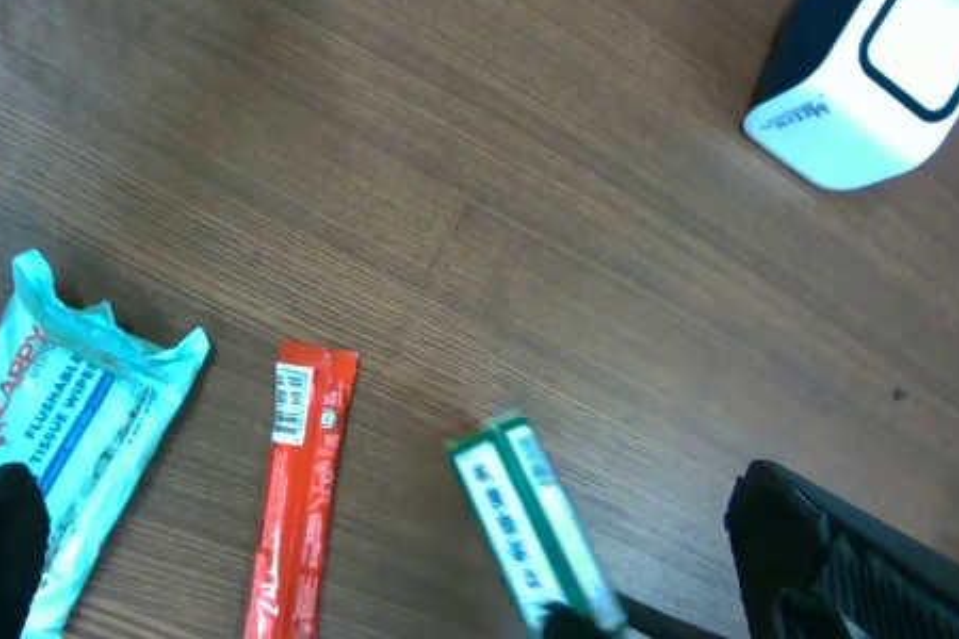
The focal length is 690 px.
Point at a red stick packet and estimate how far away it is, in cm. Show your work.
Position in the image: (316, 371)
Edge pixels: (268, 489), (331, 497)
Size in the image = sqrt((331 - 268)^2 + (497 - 489)^2) = 64 px
Real size: about 2.7 cm
Distance = focal length * real size / size in the image = 690 * 2.7 / 64 = 29.1 cm
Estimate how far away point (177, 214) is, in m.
0.292
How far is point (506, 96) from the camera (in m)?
0.352
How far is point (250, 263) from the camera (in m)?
0.300
